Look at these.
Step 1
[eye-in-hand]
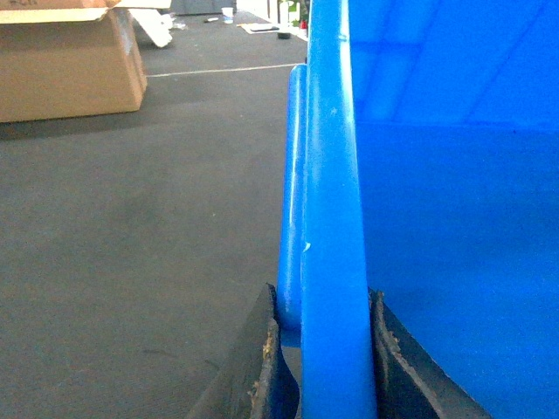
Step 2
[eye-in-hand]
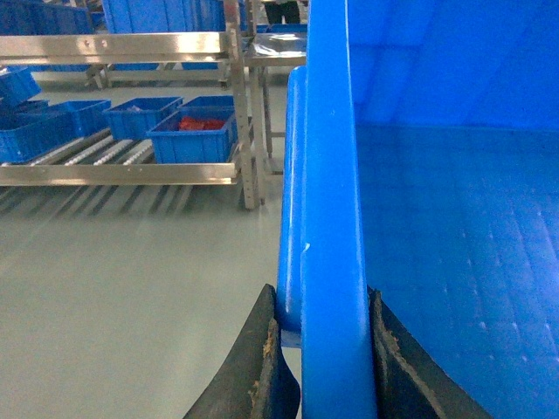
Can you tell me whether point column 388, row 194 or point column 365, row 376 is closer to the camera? point column 365, row 376
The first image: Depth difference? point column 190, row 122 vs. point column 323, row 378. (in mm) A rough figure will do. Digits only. 842
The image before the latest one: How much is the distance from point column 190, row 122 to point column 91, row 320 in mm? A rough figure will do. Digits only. 616
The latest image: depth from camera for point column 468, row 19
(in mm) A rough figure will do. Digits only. 206
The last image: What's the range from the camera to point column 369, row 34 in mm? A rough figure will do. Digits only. 218
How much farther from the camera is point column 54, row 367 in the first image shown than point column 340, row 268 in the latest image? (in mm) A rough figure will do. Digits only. 285
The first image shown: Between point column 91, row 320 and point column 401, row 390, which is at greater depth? point column 91, row 320
